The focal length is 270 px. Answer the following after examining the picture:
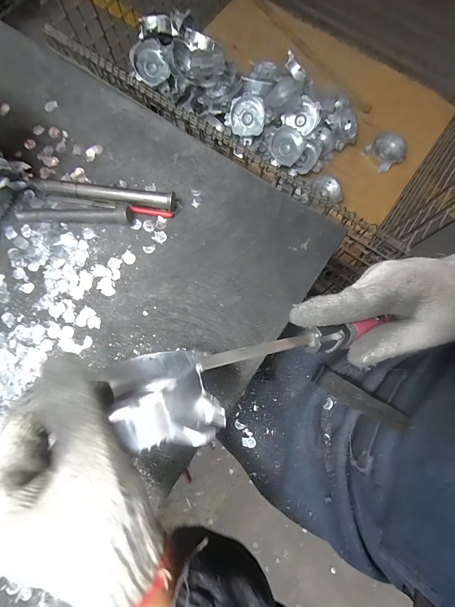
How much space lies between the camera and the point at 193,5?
1205 millimetres

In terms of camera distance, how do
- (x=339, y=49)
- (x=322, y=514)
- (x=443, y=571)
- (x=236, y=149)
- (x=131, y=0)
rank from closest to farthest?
(x=443, y=571), (x=322, y=514), (x=236, y=149), (x=131, y=0), (x=339, y=49)

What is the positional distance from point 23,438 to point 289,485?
30.8 cm

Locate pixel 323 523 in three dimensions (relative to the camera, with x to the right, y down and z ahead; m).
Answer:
(0.118, 0.268, 0.331)

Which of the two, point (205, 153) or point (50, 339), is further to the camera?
point (205, 153)

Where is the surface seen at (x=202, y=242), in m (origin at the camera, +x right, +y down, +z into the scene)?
(-0.033, -0.081, 0.359)

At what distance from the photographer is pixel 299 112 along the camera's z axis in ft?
3.356

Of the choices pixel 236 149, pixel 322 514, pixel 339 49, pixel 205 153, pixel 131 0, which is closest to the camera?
pixel 322 514

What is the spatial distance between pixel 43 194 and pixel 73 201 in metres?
0.045

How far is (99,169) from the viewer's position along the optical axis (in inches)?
15.12

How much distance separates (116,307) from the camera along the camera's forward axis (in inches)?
13.50

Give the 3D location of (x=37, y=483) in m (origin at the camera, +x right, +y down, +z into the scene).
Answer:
(-0.102, 0.097, 0.146)

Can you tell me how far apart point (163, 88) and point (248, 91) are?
317 millimetres

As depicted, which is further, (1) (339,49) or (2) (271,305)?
(1) (339,49)

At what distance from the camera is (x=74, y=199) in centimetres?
36.9

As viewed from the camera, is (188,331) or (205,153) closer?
(188,331)

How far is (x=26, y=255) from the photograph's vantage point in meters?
0.355

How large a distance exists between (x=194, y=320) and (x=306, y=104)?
3.466 ft

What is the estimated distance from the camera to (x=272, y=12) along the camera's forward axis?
3.871 ft

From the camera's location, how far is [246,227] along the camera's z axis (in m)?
0.362

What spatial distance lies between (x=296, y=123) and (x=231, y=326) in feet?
3.405

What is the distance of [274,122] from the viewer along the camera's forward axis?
1.043 meters

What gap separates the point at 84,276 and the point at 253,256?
0.221 meters
